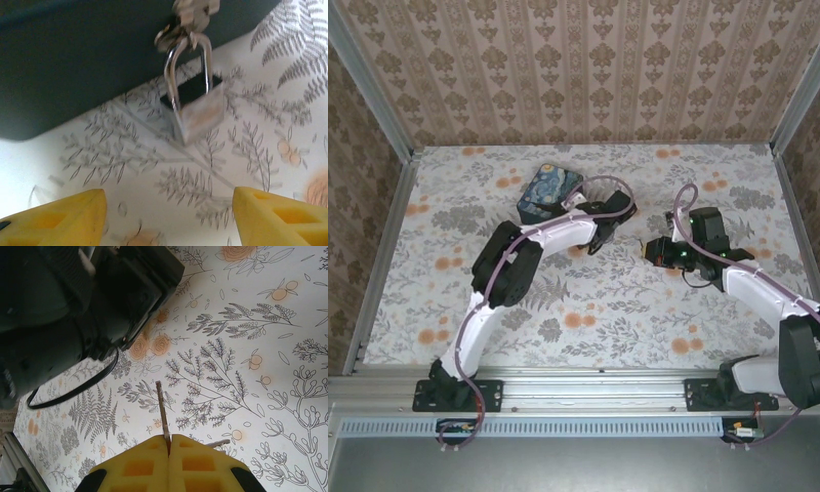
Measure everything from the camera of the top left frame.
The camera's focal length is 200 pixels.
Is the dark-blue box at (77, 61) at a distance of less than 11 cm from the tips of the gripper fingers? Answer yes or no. yes
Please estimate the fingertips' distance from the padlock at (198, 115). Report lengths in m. around 0.041 m
